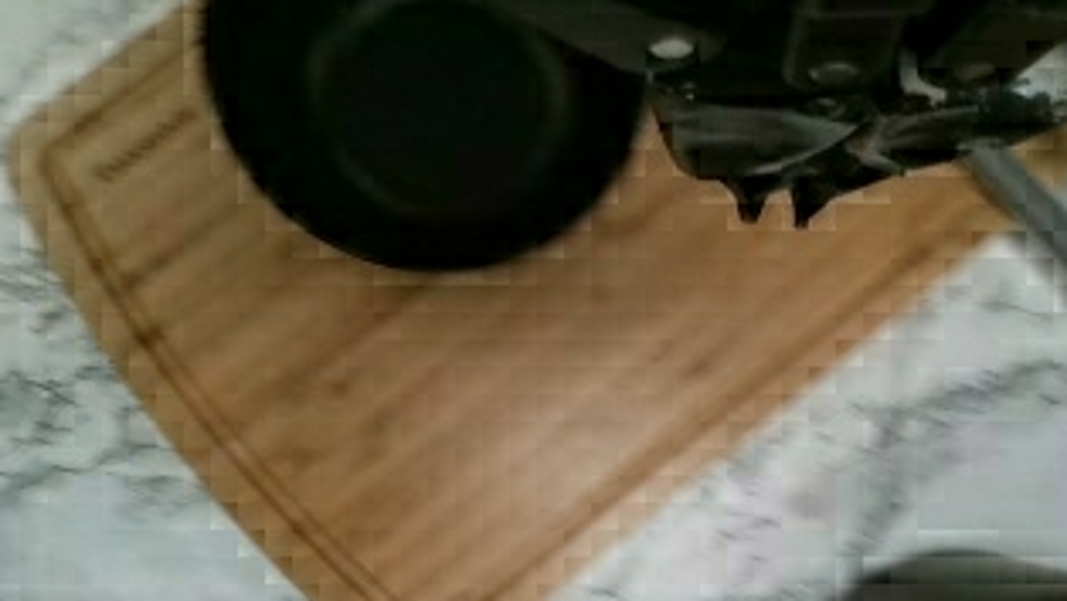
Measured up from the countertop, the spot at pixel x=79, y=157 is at 0.02 m.
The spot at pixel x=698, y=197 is 0.02 m above the countertop.
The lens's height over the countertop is 0.47 m.
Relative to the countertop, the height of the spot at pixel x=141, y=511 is 0.00 m.
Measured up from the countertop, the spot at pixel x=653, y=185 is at 0.02 m.
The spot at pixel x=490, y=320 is 0.02 m above the countertop.
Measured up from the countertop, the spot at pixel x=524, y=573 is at 0.02 m.
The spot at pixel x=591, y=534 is 0.02 m above the countertop.
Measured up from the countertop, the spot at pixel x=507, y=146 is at 0.02 m.
